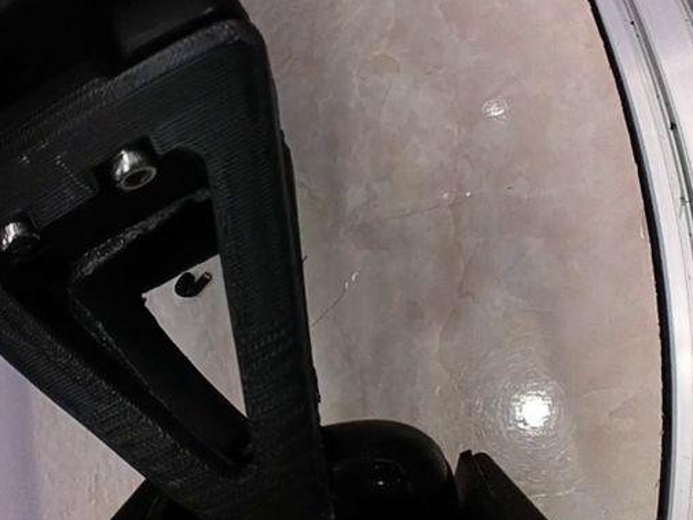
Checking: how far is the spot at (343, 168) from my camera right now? Approximately 27.5 cm
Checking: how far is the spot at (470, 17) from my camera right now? Approximately 23.4 cm
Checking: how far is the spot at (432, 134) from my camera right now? Approximately 24.2 cm
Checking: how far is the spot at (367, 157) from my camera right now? Approximately 26.5 cm
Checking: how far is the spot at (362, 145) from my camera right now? Approximately 26.9 cm
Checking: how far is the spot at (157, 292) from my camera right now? Approximately 37.6 cm
